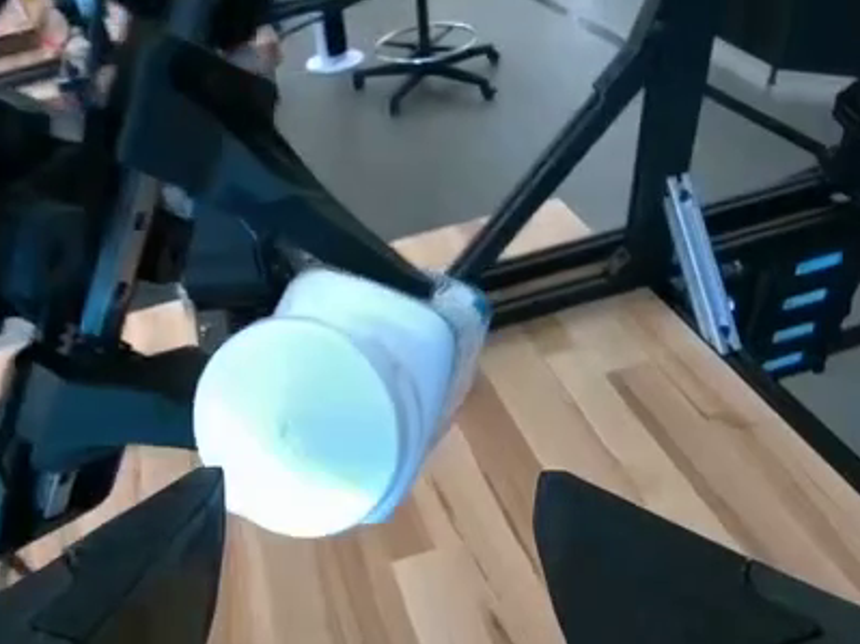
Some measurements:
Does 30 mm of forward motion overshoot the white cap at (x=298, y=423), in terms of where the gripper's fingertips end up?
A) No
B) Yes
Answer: A
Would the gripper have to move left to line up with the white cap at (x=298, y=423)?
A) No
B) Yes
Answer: B
